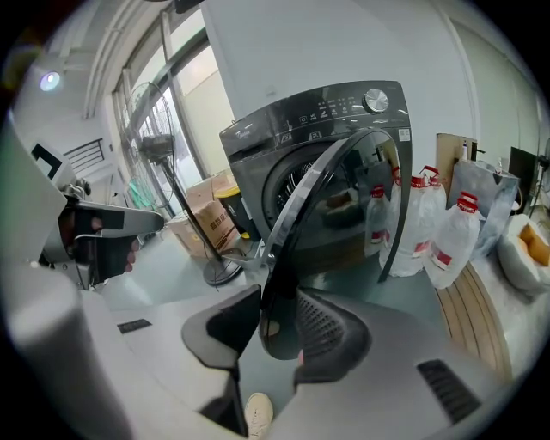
Of the two, the surface at (172, 269) and the surface at (256, 162), which is closest to the camera?

the surface at (256, 162)

Going by depth from the camera, is the surface at (249, 228) the nearer one relative to the surface at (170, 167)? Reply YES or NO.

NO

Please estimate how far the surface at (170, 167) lies from the surface at (297, 146). I need it in feet.

3.0 ft

How far back is the surface at (219, 245) relative to the surface at (297, 146), as seen by the camera in feet?

3.4 ft

Tell me the distance from the viewpoint to the surface at (215, 173). I need it in feet.

5.7 ft

How much is the distance from the surface at (172, 269) to the surface at (219, 245) in feet?

2.6 ft

